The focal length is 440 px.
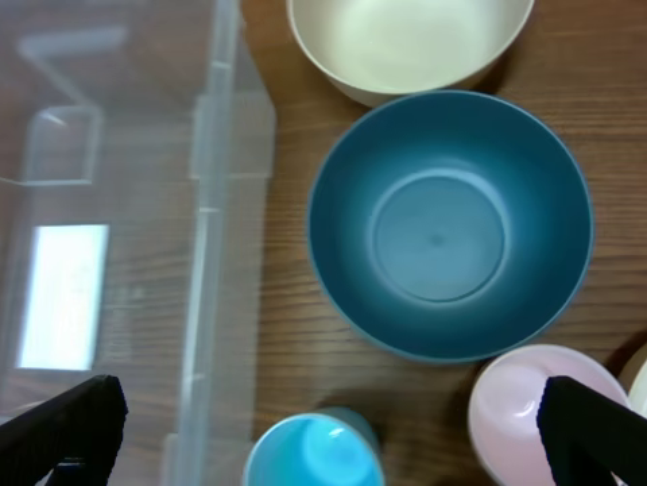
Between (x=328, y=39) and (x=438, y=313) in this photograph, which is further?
(x=328, y=39)

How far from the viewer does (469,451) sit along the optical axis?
0.961 feet

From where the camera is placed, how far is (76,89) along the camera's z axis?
0.371 metres

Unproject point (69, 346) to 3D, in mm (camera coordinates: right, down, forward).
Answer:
(-214, 87, 367)

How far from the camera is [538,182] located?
284mm

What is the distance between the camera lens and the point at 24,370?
1.228 ft

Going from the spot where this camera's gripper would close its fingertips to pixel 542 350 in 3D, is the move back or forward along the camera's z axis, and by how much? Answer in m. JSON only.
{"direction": "forward", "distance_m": 0.125}

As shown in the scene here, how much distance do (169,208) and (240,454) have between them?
203 millimetres

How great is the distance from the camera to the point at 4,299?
39.0 centimetres

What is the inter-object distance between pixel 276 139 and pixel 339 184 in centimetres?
9.3

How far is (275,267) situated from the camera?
1.131 ft

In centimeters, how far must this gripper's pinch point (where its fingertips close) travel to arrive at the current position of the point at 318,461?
20.3

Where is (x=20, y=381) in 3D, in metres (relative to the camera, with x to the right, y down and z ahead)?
(-0.260, 0.119, 0.374)

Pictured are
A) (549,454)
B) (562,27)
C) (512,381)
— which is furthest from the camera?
(562,27)

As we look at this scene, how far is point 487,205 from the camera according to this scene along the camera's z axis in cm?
31.9

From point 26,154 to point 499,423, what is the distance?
16.99 inches

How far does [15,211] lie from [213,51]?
0.886 ft

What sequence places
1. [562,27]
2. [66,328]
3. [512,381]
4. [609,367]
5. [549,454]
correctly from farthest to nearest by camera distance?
[66,328] > [562,27] > [609,367] > [512,381] > [549,454]

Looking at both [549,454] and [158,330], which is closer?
[549,454]

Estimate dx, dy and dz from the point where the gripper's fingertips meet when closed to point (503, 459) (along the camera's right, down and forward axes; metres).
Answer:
(0.091, 0.075, 0.124)

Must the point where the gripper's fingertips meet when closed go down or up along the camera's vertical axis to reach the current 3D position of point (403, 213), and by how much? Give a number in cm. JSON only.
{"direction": "up", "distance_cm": 5.6}

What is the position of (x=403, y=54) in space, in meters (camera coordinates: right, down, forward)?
(0.066, -0.153, 0.355)

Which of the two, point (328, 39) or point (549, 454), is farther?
point (328, 39)

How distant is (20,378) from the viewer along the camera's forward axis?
37.4 centimetres

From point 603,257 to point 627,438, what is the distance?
0.892 feet

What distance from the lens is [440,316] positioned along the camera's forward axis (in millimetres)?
306

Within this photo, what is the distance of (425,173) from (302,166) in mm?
98
